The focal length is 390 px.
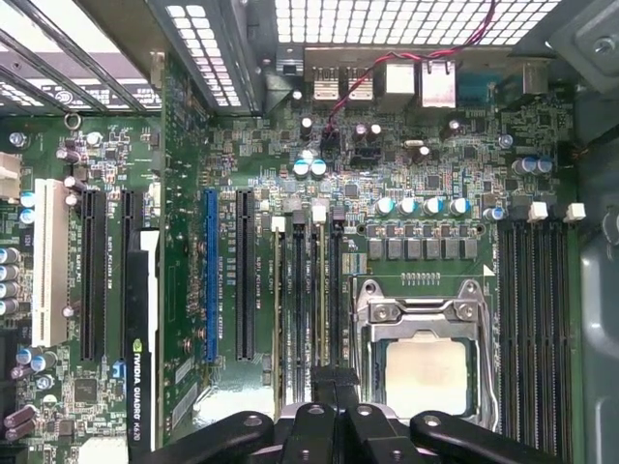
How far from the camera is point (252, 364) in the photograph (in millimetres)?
207

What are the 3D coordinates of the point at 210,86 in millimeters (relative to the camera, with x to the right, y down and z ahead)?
(-44, -69, 174)

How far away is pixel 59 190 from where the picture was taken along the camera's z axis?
0.650 feet

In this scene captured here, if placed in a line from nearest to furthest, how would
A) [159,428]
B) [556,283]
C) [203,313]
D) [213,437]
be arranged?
1. [213,437]
2. [159,428]
3. [203,313]
4. [556,283]

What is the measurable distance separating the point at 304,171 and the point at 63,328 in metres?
0.152

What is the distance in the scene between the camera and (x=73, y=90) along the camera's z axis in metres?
0.182

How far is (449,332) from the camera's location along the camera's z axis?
0.669 ft

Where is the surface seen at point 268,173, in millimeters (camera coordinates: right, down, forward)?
(-22, -35, 212)

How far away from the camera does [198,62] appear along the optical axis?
0.152m

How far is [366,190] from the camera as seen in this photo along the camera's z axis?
213 mm

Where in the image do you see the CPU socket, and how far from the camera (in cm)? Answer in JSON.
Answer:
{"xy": [426, 359], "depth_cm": 20.3}

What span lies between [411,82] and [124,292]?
0.598ft

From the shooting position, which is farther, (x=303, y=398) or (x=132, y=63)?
(x=303, y=398)

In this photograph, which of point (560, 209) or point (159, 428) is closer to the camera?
point (159, 428)

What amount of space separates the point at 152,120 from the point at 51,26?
82 mm

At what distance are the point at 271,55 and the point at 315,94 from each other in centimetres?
2.9

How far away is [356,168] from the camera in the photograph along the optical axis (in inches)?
8.39

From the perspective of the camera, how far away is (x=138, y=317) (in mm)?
139
